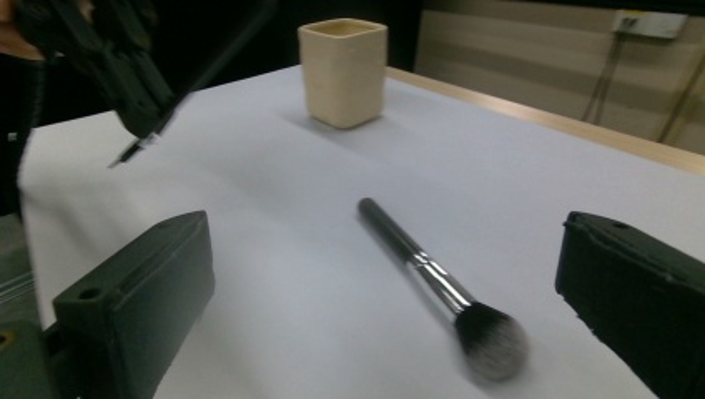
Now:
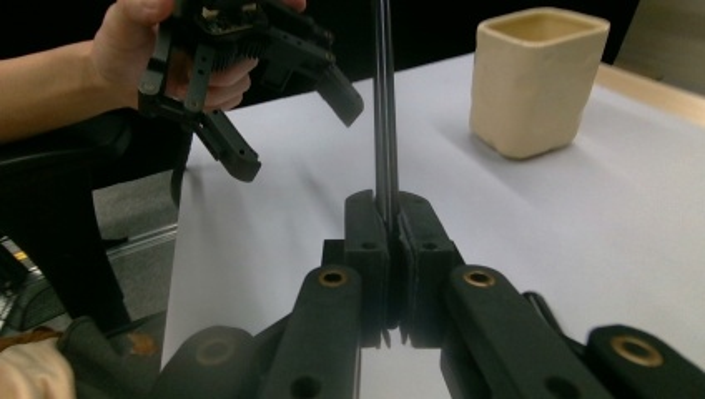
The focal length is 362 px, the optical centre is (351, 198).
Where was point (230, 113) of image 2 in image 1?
[64, 125]
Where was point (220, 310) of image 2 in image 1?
hidden
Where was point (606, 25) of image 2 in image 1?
[384, 27]
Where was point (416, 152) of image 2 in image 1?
[266, 133]
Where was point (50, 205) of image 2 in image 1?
out of view
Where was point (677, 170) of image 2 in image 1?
[445, 123]
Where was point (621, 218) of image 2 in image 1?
[416, 153]
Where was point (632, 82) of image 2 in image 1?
[418, 78]
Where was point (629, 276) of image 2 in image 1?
[423, 182]
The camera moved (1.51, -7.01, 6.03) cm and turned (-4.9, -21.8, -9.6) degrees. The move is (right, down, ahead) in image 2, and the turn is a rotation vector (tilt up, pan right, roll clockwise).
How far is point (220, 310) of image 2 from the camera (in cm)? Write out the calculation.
Match in image 1: hidden, so can't triangulate
Estimated depth ≈ 25.0 cm
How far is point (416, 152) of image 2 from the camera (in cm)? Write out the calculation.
Match in image 1: (266, 133)
Lens distortion: small
Corrected for the turn = (266, 133) rotated by (4.9, 21.8, 9.6) degrees = (420, 99)
Parallax in y = 99 − 152 = -53 px
Pixels from centre = 99 − 198 = -99 px
Depth = (focal length × move down − pixels from centre × move ahead) ÷ parallax = (362 × (-7.01) − (-99) × 6.03) ÷ (-53) = (-2537.62 − (-596.97)) ÷ (-53) = -1940.65 ÷ (-53) = 36.6 cm
